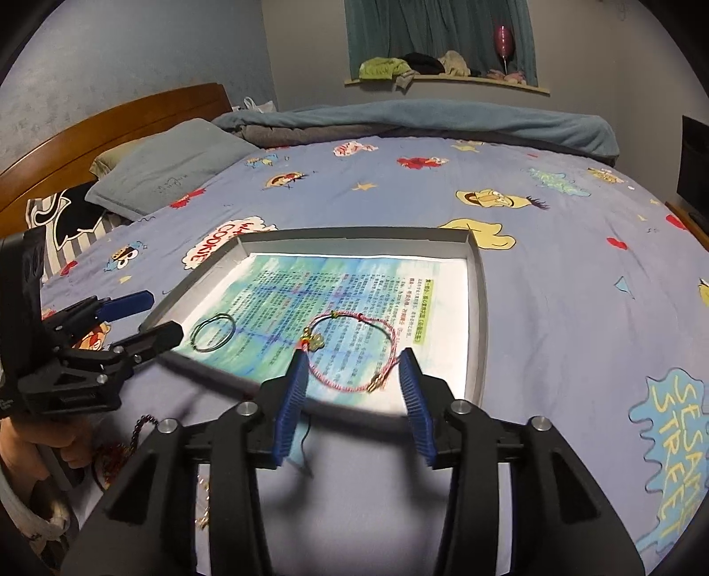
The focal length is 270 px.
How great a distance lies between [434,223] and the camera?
1.120 feet

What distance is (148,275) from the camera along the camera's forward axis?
362 millimetres

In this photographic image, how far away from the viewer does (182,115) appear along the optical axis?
1.09 meters

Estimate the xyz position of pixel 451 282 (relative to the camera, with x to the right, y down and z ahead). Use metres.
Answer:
(0.091, -0.008, 0.237)

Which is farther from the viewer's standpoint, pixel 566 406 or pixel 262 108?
pixel 262 108

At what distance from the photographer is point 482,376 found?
0.407ft

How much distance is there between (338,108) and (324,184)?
0.69 meters

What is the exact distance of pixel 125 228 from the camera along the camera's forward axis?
0.59 meters

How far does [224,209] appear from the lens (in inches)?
21.13

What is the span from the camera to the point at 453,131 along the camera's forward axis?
0.83 m

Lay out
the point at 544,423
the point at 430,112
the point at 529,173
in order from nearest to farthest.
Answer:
the point at 544,423 → the point at 529,173 → the point at 430,112

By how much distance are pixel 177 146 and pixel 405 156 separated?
2.888 ft

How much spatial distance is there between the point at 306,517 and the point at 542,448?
12.3 cm

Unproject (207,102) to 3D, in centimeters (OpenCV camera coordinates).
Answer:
(-89.8, -118.1, 122.4)

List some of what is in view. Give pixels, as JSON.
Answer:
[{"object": "silver bangle", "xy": [212, 332]}, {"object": "pink cord bracelet", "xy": [354, 349]}]

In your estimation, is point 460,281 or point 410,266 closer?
point 460,281

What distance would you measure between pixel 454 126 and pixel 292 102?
179.5cm

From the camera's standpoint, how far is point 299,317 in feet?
0.79
